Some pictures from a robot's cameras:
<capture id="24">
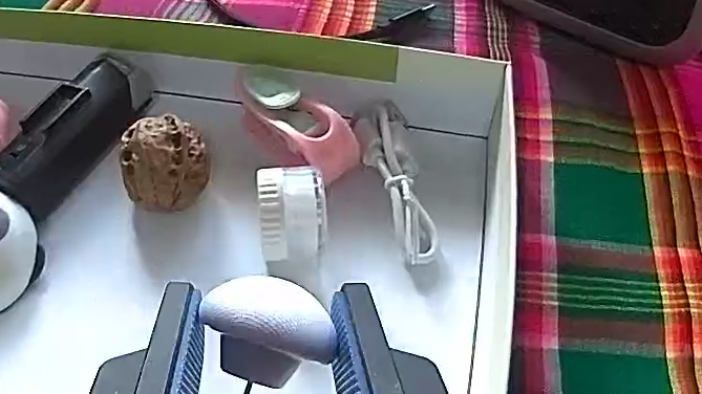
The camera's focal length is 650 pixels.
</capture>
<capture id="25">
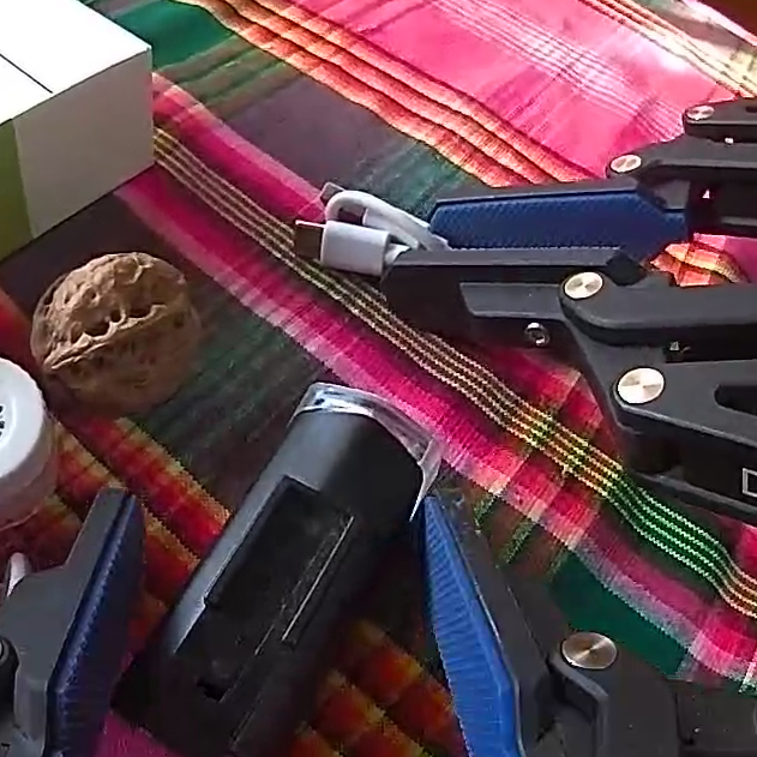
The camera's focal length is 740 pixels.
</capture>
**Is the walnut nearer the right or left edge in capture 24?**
left

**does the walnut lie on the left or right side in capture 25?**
left

